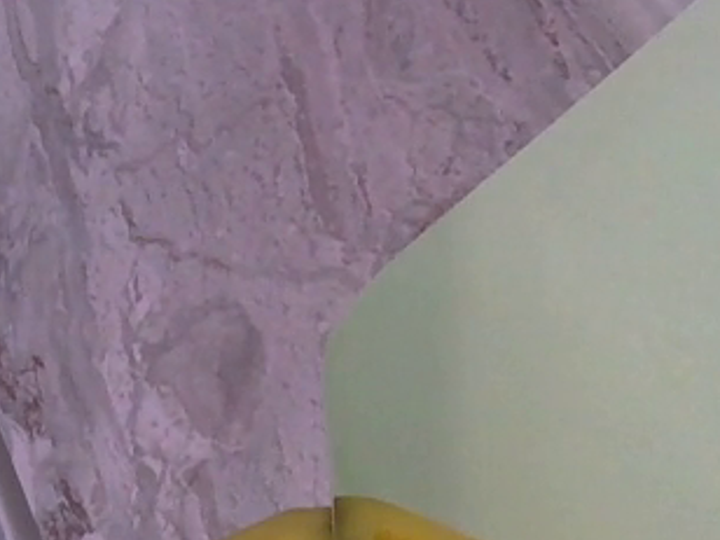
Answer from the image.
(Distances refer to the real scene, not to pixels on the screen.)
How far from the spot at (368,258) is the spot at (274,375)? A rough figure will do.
0.03 m

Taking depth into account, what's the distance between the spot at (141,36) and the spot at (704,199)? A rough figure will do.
0.16 m

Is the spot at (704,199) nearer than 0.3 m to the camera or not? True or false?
true

